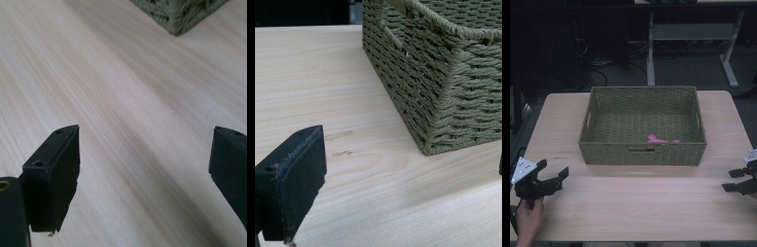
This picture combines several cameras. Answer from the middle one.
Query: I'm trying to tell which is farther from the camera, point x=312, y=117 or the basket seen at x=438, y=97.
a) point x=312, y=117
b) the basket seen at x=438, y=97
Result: a
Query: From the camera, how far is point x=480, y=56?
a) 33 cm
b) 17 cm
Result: b
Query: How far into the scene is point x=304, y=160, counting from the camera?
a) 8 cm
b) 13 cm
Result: a
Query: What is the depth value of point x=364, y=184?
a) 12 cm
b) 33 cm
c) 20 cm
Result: c
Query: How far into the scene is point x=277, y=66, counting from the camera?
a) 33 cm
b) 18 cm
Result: a
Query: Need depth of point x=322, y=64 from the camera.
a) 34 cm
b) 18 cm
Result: a
